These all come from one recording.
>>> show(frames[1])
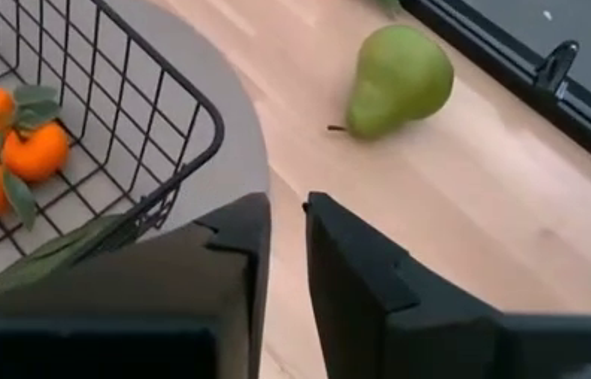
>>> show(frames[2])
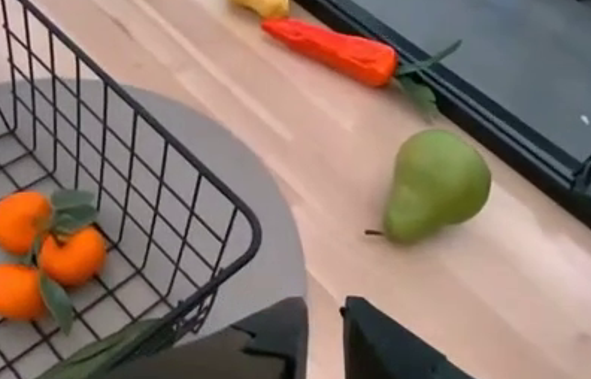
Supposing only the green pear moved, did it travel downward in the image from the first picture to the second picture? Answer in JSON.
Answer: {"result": "yes"}
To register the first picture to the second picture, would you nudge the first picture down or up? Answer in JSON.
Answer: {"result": "down"}
